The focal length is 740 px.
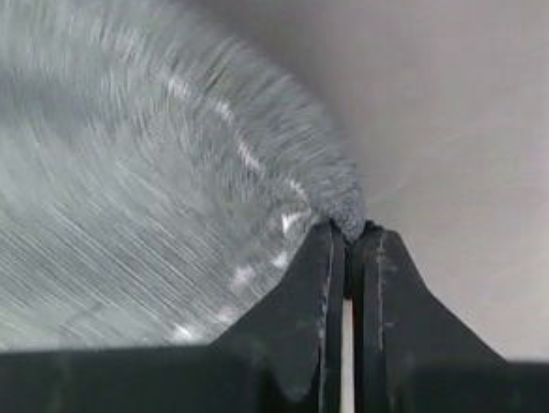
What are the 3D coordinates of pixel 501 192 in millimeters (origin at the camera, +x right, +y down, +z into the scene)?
(56, -3, 176)

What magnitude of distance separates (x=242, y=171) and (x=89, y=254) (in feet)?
0.144

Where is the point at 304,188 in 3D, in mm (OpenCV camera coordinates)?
(7, -4, 165)

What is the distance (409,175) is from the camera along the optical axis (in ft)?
0.580

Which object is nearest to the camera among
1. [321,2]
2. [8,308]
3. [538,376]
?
[538,376]

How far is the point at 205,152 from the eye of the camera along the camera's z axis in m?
0.168

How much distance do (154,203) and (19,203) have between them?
0.104ft

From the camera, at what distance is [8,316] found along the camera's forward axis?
19.1 centimetres

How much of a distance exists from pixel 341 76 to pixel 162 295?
0.068 m

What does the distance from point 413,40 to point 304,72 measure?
2.7 centimetres

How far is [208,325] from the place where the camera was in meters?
0.185

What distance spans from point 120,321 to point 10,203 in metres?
0.038

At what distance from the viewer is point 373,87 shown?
172mm

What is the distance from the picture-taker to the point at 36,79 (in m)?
0.168

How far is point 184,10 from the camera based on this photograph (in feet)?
0.525

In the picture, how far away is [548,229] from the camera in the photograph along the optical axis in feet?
0.581

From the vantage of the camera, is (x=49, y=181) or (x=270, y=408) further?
(x=49, y=181)

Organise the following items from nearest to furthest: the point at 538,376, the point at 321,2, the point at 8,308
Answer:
the point at 538,376 < the point at 321,2 < the point at 8,308

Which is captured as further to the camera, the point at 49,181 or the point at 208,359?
the point at 49,181

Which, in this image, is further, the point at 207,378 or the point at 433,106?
the point at 433,106

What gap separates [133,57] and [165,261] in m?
0.049

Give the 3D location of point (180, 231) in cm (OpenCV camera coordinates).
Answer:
(-2.1, 0.6, 17.7)

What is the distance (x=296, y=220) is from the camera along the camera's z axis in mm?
167
